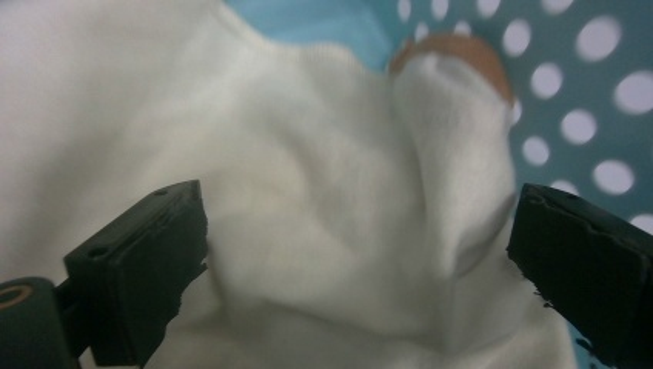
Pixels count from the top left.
> quick q: the white cloth at (324, 185) farther from cam than the basket wall at (586, 93)?
yes
> What is the distance between the camera and point (211, 125) (meters)? Tell me briefly.
Looks like 0.122 m.
> What's the range from the camera to point (261, 182) (meters)? Tell me briefly.
That's 0.112 m.
